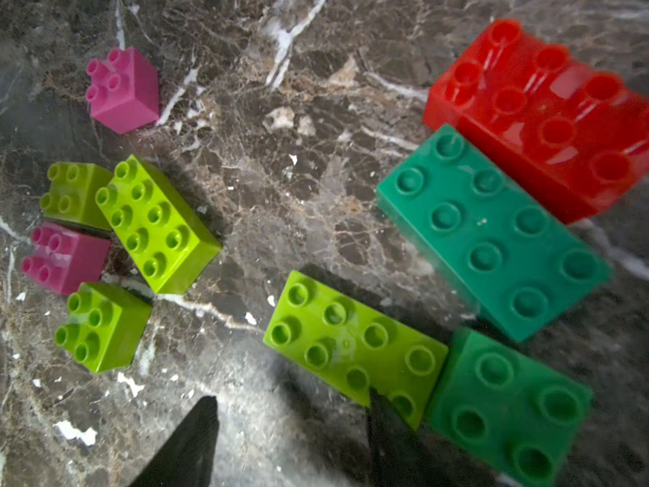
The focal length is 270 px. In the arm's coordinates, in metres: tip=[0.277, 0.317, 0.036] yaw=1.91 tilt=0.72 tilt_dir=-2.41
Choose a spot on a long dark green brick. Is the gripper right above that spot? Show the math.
Long dark green brick: at (494, 236)
Spot straight below the gripper: (308, 388)
Gap right in the image ~ 0.067 m
Gap up in the image ~ 0.054 m
Image right, in the arm's axes = (cos(yaw), sin(yaw)) = (cos(1.91), sin(1.91)) = (-0.333, 0.943)
Image up, in the arm's axes = (-sin(yaw), cos(yaw)) = (-0.943, -0.333)
Move = gap right * image right + gap up * image up = 0.067 * (-0.333, 0.943) + 0.054 * (-0.943, -0.333) = (-0.073, 0.045) m
Goal = tip + move = (0.277, 0.317) + (-0.073, 0.045) = (0.204, 0.362) m
Distance to move = sqrt((-0.073)**2 + 0.045**2) = 0.086 m
Lined up (within 0.02 m)? 0.086 >= 0.02, so no
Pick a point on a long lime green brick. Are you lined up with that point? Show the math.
Long lime green brick: at (351, 341)
Spot straight below the gripper: (308, 388)
Gap right in the image ~ 0.020 m
Gap up in the image ~ 0.021 m
Image right, in the arm's axes = (cos(yaw), sin(yaw)) = (cos(1.91), sin(1.91)) = (-0.333, 0.943)
Image up, in the arm's axes = (-sin(yaw), cos(yaw)) = (-0.943, -0.333)
Move = gap right * image right + gap up * image up = 0.020 * (-0.333, 0.943) + 0.021 * (-0.943, -0.333) = (-0.026, 0.012) m
Goal = tip + move = (0.277, 0.317) + (-0.026, 0.012) = (0.251, 0.329) m
Distance to move = sqrt((-0.026)**2 + 0.012**2) = 0.029 m
Lined up (within 0.02 m)? 0.029 >= 0.02, so no
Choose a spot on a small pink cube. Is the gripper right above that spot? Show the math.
Small pink cube: at (61, 257)
Spot straight below the gripper: (308, 388)
Gap right in the image ~ -0.132 m
Gap up in the image ~ 0.056 m
Image right, in the arm's axes = (cos(yaw), sin(yaw)) = (cos(1.91), sin(1.91)) = (-0.333, 0.943)
Image up, in the arm's axes = (-sin(yaw), cos(yaw)) = (-0.943, -0.333)
Move = gap right * image right + gap up * image up = -0.132 * (-0.333, 0.943) + 0.056 * (-0.943, -0.333) = (-0.009, -0.143) m
Goal = tip + move = (0.277, 0.317) + (-0.009, -0.143) = (0.268, 0.174) m
Distance to move = sqrt((-0.009)**2 + (-0.143)**2) = 0.143 m
Lined up (within 0.02 m)? 0.143 >= 0.02, so no
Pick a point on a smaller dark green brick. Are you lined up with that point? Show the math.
Smaller dark green brick: at (510, 405)
Spot straight below the gripper: (308, 388)
Gap right in the image ~ 0.066 m
Gap up in the image ~ 0.006 m (as if seen from straight overhead; perspective puts the point's pixel below the landing spot)
Image right, in the arm's axes = (cos(yaw), sin(yaw)) = (cos(1.91), sin(1.91)) = (-0.333, 0.943)
Image up, in the arm's axes = (-sin(yaw), cos(yaw)) = (-0.943, -0.333)
Move = gap right * image right + gap up * image up = 0.066 * (-0.333, 0.943) + 0.006 * (-0.943, -0.333) = (-0.028, 0.060) m
Goal = tip + move = (0.277, 0.317) + (-0.028, 0.060) = (0.249, 0.377) m
Distance to move = sqrt((-0.028)**2 + 0.060**2) = 0.066 m
Lined up (within 0.02 m)? 0.066 >= 0.02, so no
